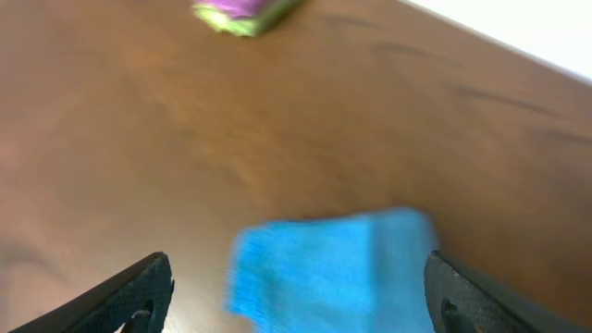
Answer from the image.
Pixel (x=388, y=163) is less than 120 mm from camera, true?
no
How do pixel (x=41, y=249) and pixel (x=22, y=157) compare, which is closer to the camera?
pixel (x=41, y=249)
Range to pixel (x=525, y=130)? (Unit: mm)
approx. 308 mm
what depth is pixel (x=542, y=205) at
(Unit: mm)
approx. 272 mm
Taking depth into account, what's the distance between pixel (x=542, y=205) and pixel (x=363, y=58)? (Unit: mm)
approx. 244 mm
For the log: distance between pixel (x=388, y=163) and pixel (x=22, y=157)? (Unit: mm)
approx. 426 mm
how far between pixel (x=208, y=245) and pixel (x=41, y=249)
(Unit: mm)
approx. 176 mm
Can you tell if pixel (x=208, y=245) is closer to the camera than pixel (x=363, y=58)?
yes
